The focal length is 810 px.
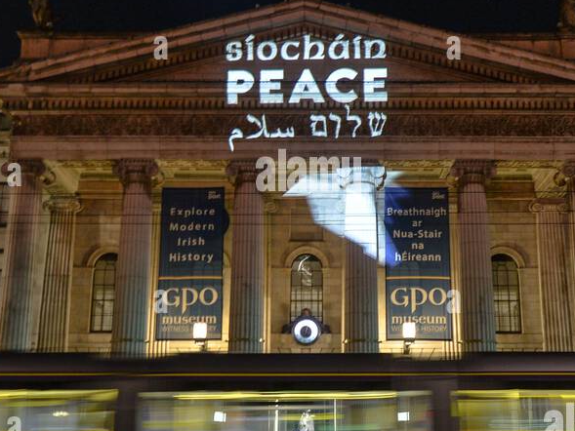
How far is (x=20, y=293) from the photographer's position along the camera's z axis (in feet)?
95.6

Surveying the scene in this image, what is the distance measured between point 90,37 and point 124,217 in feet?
24.8

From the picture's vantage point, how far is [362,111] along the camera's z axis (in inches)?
1153

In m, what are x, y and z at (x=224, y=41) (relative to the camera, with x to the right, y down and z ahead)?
(-2.30, -6.35, 29.70)

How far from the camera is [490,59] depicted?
28.9 m

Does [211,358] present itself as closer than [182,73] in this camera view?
Yes

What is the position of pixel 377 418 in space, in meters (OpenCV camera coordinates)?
(1.83, 4.14, 16.44)

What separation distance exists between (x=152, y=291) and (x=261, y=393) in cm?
1497

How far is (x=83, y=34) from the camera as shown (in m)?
31.6

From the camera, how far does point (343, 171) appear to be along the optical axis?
2927cm

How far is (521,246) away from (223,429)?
19.6m

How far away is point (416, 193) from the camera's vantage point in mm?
28008

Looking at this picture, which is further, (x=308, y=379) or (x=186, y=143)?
(x=186, y=143)

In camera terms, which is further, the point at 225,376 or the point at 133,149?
the point at 133,149

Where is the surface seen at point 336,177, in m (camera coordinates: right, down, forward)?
(1.81, -1.38, 29.80)

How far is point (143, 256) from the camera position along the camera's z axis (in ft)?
95.4

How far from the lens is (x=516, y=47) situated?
28920mm

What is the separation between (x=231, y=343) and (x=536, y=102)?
13.8 m

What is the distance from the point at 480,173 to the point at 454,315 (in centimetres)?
518

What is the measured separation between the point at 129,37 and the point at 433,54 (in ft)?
37.5

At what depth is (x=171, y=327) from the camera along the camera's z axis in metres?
27.3
